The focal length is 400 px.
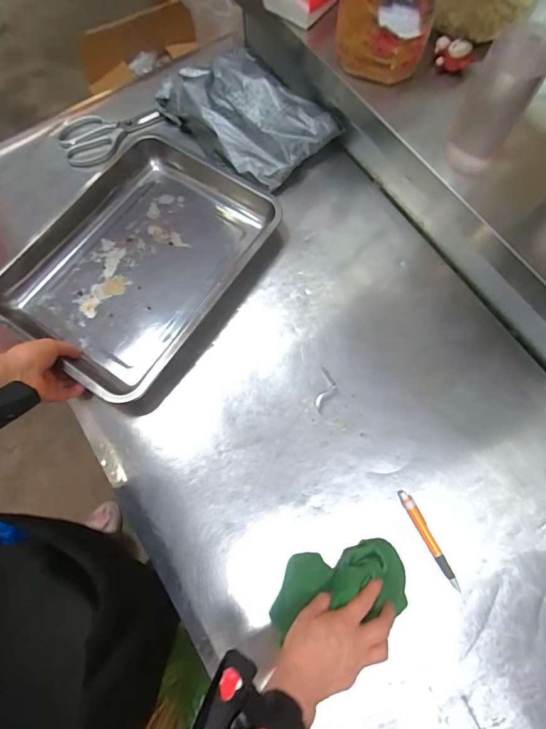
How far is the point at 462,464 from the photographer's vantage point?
0.53 metres

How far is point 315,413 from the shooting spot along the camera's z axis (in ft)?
1.85

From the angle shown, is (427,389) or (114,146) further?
(114,146)

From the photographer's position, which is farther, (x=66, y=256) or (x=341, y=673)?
(x=66, y=256)

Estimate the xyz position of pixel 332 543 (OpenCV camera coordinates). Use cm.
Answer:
(7.6, 22.9, 51.0)

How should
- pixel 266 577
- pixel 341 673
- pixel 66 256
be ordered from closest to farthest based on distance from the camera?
pixel 341 673 < pixel 266 577 < pixel 66 256

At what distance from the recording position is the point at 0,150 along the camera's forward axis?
754mm

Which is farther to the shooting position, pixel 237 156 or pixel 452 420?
pixel 237 156

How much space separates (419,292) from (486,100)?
0.25 meters

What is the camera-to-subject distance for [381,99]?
0.60 metres

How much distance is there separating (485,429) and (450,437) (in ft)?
0.16

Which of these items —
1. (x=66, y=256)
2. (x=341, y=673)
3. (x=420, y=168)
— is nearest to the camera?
(x=341, y=673)

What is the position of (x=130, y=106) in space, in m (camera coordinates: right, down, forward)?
(-0.254, -0.461, 0.711)

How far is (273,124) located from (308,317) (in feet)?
1.08

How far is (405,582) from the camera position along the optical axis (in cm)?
50.0

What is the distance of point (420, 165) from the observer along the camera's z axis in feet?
1.80

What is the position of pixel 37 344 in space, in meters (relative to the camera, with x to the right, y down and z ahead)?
(-0.295, -0.026, 0.499)

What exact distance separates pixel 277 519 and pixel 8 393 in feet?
1.14

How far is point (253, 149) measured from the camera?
2.087ft

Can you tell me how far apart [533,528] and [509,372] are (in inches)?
8.10

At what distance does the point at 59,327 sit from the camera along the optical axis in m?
0.59

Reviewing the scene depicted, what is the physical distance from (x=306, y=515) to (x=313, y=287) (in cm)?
33.2

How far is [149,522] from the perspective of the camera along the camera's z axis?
520 mm
